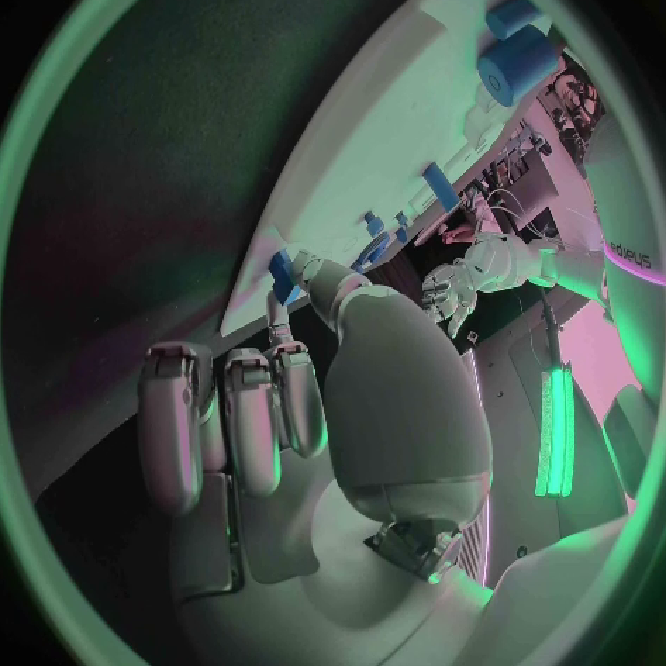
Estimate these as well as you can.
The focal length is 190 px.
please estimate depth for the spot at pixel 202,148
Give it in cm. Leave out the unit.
4.6

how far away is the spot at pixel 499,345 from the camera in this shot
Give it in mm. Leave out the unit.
2085

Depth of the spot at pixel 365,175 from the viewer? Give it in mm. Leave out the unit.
92

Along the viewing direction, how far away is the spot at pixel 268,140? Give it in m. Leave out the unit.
0.063

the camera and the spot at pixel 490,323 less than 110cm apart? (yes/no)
no

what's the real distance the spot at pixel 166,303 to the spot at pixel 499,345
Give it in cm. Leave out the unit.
315.3

